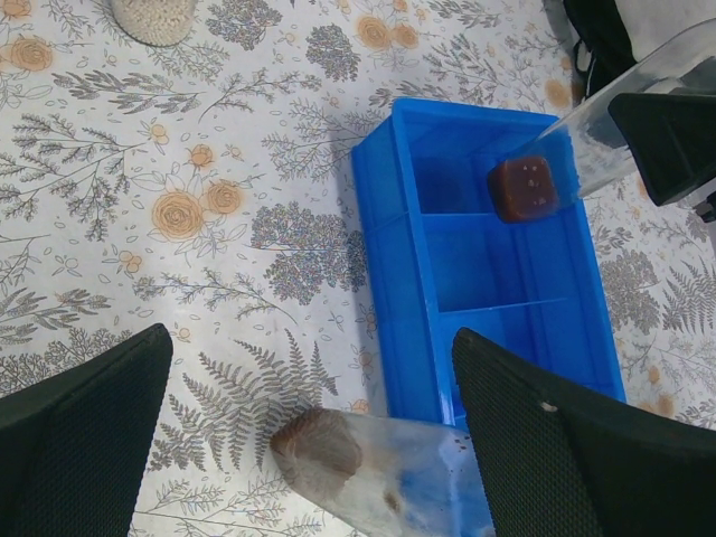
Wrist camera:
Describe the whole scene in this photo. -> A blue plastic container with compartments sits on a pale surface printed with flowers, ferns and leaves. Clear gripper fingers and black parts come in from the edges, and a small brown block is seen at the tip of the upper finger, over the container. Part of a round container filled with small pale pieces shows at the top left.
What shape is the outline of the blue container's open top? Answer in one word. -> Rectangle
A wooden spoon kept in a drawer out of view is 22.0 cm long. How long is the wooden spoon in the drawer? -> The wooden spoon is 22.0 cm long.
Compare the tray at pixel (375, 225) with the spot at pixel (691, 125): which one is closer to the camera? -> the spot at pixel (691, 125)
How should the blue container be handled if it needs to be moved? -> Hold it firmly by its outer walls and keep it level so that nothing inside tips out.
Compute the depth of the spot at pixel (378, 56) in camera coordinates. -> about 49.8cm
